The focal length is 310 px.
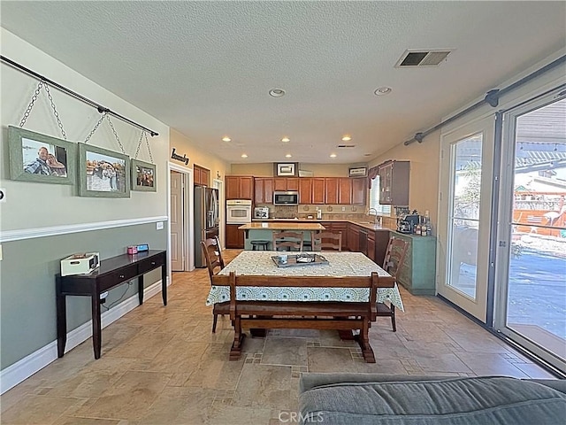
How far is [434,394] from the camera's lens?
2.66 feet

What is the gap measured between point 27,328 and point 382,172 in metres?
6.26

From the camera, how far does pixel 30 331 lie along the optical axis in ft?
8.11

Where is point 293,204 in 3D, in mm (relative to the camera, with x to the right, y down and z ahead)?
(308, -228, 9469)

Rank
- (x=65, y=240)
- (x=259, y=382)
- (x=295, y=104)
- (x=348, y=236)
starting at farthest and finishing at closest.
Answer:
1. (x=348, y=236)
2. (x=295, y=104)
3. (x=65, y=240)
4. (x=259, y=382)

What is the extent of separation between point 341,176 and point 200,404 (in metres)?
8.14

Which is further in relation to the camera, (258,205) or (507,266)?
(258,205)

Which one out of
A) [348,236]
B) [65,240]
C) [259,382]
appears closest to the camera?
[259,382]

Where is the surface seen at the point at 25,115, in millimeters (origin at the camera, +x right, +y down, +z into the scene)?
(-1975, -742, 2395)

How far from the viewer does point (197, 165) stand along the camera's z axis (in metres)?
6.53

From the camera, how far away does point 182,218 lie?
6180 mm

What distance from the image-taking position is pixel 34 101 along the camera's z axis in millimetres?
2475

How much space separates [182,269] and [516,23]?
5.99 metres

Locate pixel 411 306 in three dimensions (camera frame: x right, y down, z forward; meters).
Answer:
(1.71, 1.25, 4.16)

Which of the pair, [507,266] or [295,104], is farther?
[295,104]

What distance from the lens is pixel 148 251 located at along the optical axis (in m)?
3.98

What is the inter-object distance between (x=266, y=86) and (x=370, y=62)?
1.09m

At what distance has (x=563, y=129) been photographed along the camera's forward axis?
2.56m

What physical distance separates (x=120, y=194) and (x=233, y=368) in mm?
2358

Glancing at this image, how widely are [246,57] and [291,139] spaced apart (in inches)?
132

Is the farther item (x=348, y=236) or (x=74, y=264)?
(x=348, y=236)

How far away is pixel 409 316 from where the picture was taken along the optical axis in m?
3.78

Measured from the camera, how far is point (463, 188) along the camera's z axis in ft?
13.2
